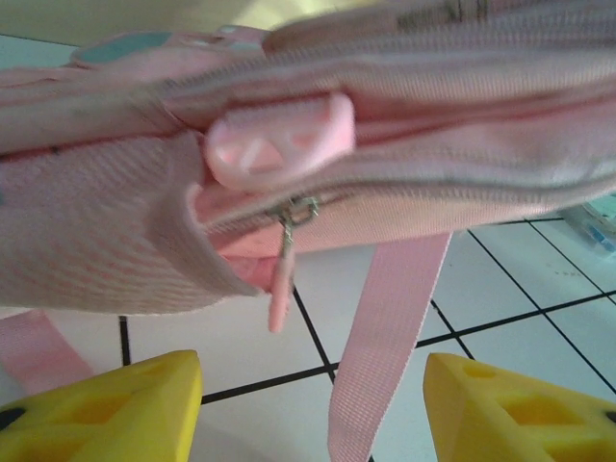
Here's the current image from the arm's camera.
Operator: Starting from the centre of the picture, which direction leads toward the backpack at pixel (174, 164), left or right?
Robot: left
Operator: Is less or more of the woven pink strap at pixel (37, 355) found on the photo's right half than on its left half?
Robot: less
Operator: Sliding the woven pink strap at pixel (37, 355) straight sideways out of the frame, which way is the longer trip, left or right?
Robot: right
